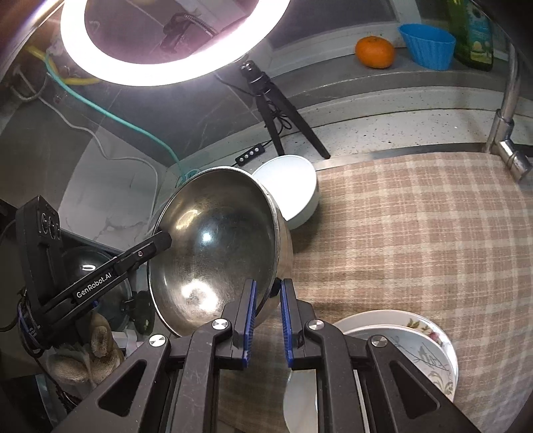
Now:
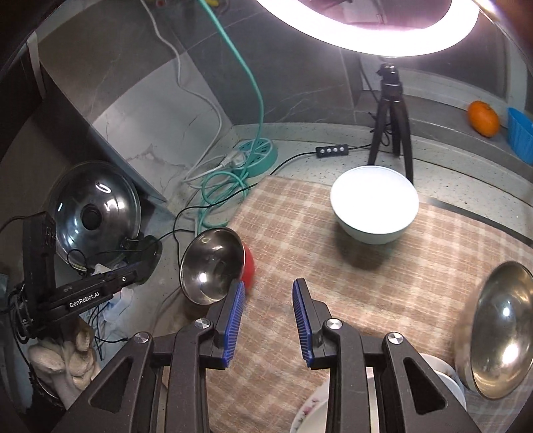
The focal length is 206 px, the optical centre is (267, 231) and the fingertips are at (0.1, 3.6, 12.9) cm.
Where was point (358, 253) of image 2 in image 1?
[292, 240]
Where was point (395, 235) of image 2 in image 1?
[308, 212]
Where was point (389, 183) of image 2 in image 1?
[287, 169]
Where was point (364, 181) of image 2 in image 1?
[270, 176]
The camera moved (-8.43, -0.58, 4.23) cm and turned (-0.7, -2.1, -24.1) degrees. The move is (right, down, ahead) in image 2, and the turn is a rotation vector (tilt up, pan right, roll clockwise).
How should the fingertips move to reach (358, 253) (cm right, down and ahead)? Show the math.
In image 1: (292, 240)
Lens distortion: too large to triangulate
Estimated depth ≈ 24.7 cm
Right of the camera ≈ 11.7 cm
Down from the camera ≈ 2.8 cm
From the fingertips = (right, down, depth) − fingertips = (11.7, 2.8, 24.7) − (0.1, 3.6, 12.9) = (11.6, -0.8, 11.8) cm
Between the fingers? no
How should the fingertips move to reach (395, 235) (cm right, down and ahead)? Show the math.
In image 1: (308, 212)
Lens distortion: too large to triangulate
Estimated depth ≈ 19.2 cm
Right of the camera ≈ 13.8 cm
Down from the camera ≈ 0.5 cm
From the fingertips = (right, down, depth) − fingertips = (13.8, 0.5, 19.2) − (0.1, 3.6, 12.9) = (13.7, -3.1, 6.3) cm
Between the fingers? no
